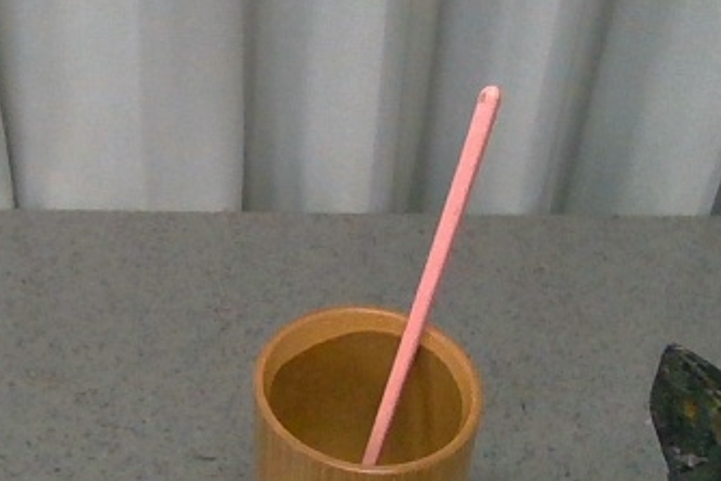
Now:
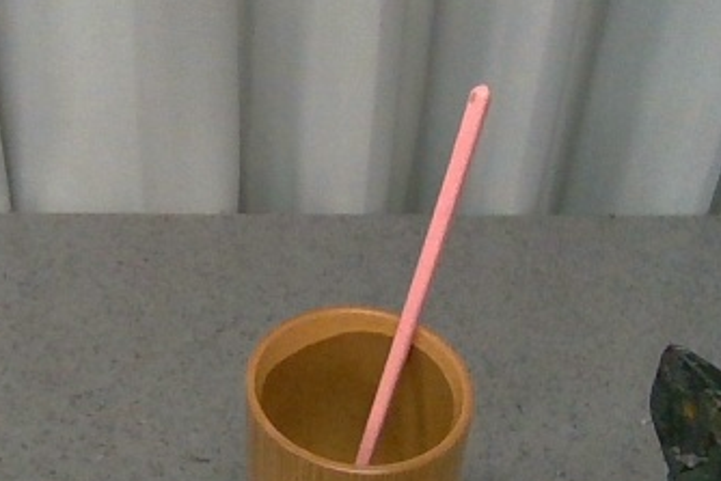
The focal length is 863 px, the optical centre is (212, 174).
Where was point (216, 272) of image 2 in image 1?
[220, 270]
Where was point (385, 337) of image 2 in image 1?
[393, 336]
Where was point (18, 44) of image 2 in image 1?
[22, 40]
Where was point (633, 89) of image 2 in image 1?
[637, 89]
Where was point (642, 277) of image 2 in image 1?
[645, 277]
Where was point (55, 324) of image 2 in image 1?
[58, 321]
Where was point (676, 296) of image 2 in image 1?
[680, 297]
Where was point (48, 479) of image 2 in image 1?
[53, 477]
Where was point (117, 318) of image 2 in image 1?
[121, 315]
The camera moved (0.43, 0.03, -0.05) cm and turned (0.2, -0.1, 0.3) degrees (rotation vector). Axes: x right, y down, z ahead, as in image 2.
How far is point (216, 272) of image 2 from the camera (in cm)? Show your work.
Match in image 1: (220, 270)
Lens distortion: small
With the camera's turn undone = (220, 270) rotated by (-0.2, 0.1, -0.3) degrees = (222, 273)
Disparity in x = 222 - 216 = 6 px, too small to triangulate
Depth by eye ≈ 57.4 cm
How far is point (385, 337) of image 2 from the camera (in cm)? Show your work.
Match in image 1: (393, 336)
Lens distortion: small
With the camera's turn undone = (393, 336) rotated by (-0.2, 0.1, -0.3) degrees = (396, 338)
Disparity in x = 396 - 385 = 11 px
Pixels from centre = 396 - 212 = 184 px
Depth = (focal length × move right - pixels from centre × move ahead) / disparity = (863 × 0.43 - 184 × (-0.05)) / 11 = (371.09 - (-9.2)) / 11 = 380.29 / 11 = 34.6 cm
